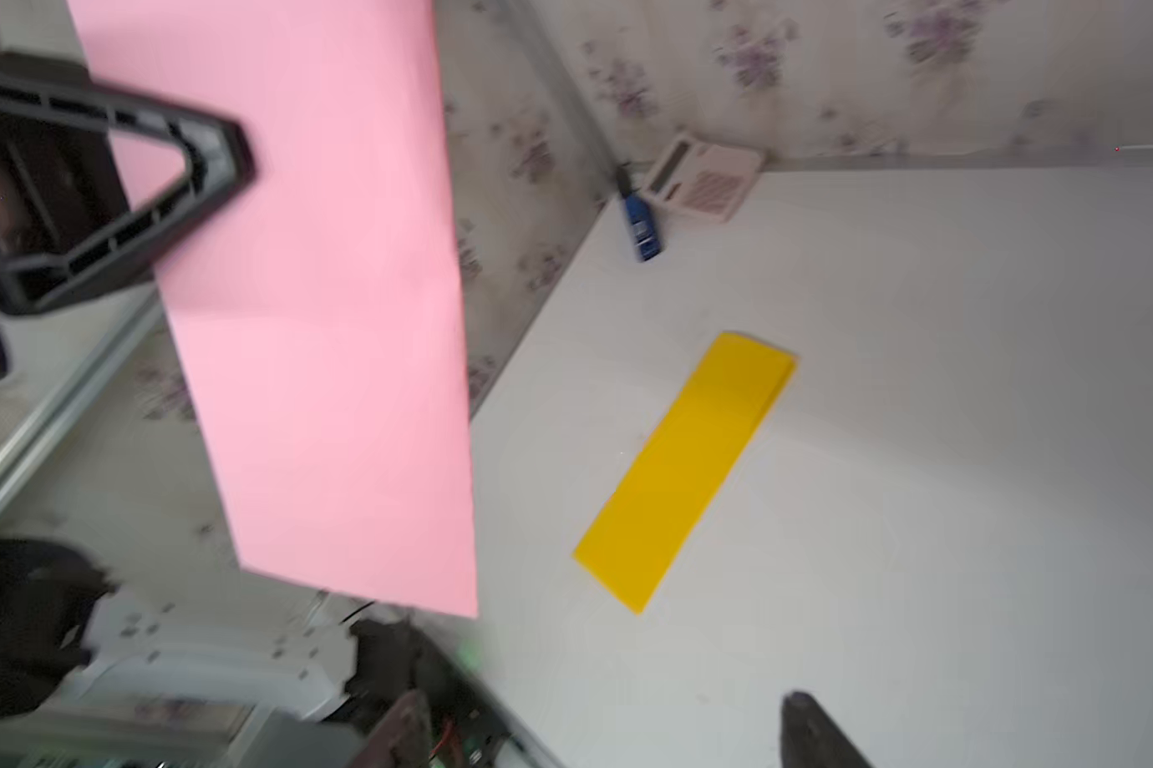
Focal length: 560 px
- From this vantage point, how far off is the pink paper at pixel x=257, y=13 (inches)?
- Approx. 6.0in.
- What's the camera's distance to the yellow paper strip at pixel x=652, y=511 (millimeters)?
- Approx. 597mm.
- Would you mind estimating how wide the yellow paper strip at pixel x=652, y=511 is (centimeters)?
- Approx. 9.7cm.
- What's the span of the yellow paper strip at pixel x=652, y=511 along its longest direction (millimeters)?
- Approx. 299mm.
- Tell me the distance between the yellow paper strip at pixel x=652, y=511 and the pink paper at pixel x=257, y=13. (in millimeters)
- Approx. 514mm.
